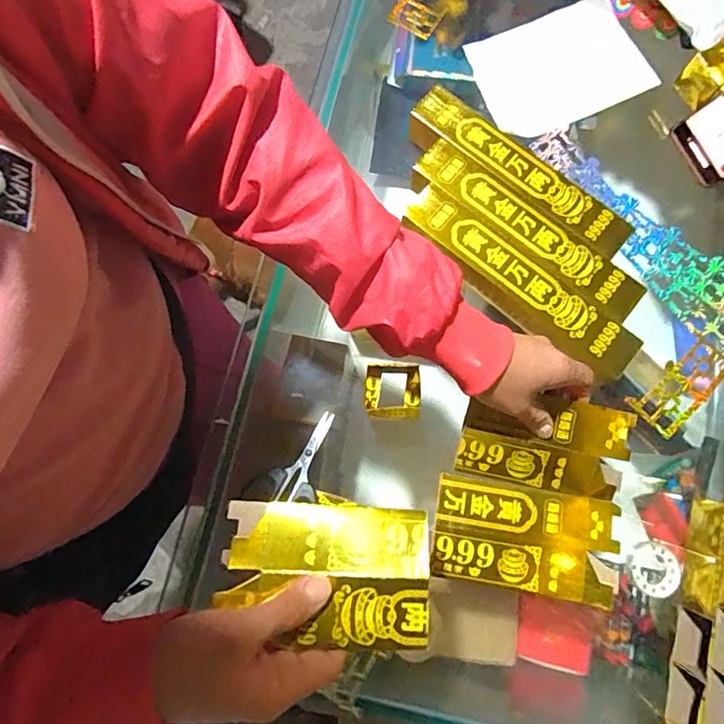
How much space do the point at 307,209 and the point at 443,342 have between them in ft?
0.418

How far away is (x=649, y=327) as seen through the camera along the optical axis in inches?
26.19

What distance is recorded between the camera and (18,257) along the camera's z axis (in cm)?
18.4

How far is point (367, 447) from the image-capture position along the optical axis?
0.672m

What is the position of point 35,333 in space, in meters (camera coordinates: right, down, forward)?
(-0.128, -0.013, 0.199)

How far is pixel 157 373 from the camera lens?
372 mm

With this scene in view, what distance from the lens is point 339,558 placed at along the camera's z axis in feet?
1.065

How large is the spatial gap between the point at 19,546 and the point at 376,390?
0.256 m

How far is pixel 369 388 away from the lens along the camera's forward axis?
1.290 ft

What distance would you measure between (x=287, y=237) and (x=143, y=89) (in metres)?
0.108

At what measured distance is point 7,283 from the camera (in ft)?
0.608

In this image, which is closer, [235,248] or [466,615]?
[466,615]

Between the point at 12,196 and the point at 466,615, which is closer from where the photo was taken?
the point at 12,196

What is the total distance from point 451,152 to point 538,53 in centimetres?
19.5

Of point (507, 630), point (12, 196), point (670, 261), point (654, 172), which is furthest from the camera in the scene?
point (654, 172)

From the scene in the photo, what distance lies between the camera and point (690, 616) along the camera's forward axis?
1.286 ft

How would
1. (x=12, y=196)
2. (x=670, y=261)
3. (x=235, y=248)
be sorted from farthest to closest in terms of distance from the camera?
(x=235, y=248)
(x=670, y=261)
(x=12, y=196)

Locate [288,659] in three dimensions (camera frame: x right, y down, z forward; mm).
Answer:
(-41, 173, 303)

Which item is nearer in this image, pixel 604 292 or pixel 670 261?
pixel 604 292

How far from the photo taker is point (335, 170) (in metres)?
0.299

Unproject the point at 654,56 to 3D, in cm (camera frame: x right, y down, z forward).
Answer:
(32.0, -33.3, 47.6)

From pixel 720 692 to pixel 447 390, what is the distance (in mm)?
409

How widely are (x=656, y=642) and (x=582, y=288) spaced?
1.491ft
